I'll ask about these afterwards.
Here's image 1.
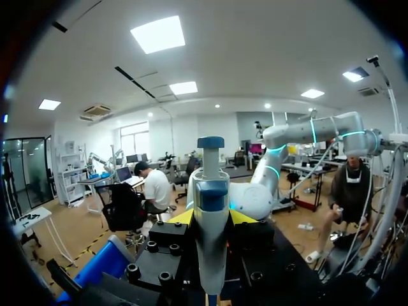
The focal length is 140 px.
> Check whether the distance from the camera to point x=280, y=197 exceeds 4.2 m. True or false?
false
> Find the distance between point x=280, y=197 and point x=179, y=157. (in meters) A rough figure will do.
approximately 3.5 m
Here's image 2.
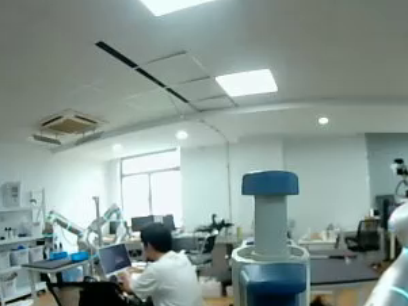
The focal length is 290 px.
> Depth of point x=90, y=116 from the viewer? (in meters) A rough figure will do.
approximately 3.9 m
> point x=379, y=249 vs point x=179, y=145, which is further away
point x=179, y=145
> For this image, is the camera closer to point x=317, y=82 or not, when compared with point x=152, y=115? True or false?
true
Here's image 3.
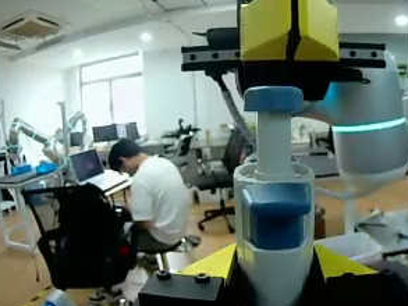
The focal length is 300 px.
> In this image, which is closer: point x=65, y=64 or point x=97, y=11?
point x=97, y=11
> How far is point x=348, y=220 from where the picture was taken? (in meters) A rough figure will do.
approximately 1.9 m
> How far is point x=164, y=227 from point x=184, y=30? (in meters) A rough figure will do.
approximately 3.4 m
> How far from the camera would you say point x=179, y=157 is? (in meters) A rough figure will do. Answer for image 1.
approximately 4.7 m
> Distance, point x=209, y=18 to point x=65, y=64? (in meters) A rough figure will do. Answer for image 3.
approximately 3.4 m
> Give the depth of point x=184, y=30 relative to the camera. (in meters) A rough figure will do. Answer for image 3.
approximately 4.3 m
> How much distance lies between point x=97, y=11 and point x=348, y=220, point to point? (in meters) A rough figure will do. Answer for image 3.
approximately 3.7 m
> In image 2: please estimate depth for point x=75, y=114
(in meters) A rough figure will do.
approximately 3.7 m
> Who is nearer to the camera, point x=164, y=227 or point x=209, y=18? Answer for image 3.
point x=164, y=227
